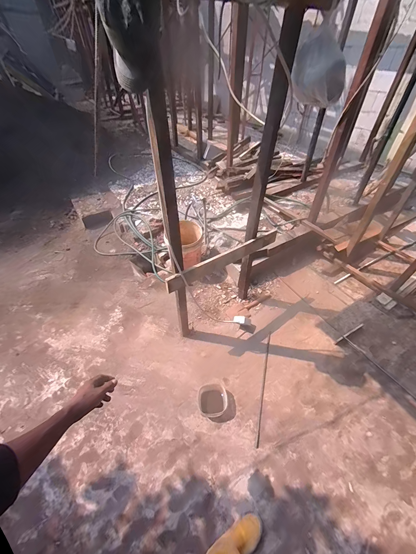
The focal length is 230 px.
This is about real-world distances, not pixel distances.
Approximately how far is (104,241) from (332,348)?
6.706 ft

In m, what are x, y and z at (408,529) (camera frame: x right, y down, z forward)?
(0.817, 1.030, 0.955)

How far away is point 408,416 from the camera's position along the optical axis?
1.238 meters

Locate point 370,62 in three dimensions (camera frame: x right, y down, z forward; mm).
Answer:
(914, -1207, 1318)

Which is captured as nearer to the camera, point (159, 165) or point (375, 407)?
point (159, 165)

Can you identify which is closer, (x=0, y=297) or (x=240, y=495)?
(x=240, y=495)

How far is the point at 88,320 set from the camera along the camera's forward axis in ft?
5.347

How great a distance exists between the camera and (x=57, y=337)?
154.2cm

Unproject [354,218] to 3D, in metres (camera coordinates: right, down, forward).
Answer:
(1.289, -0.517, 2.062)

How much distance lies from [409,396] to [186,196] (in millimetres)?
2346

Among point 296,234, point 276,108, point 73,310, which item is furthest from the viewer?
point 296,234

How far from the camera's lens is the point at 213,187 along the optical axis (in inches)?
101.78

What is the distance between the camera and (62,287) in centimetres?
181.4

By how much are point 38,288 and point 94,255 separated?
488mm

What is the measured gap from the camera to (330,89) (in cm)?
87.7

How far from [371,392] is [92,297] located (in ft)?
6.302

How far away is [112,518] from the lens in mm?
984

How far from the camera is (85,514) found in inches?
39.00

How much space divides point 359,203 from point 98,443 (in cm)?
278.6

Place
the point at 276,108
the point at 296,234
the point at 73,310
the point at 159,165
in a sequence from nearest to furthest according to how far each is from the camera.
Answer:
1. the point at 159,165
2. the point at 276,108
3. the point at 73,310
4. the point at 296,234

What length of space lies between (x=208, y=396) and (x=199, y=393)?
0.056 meters

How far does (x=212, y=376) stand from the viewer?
139.6cm
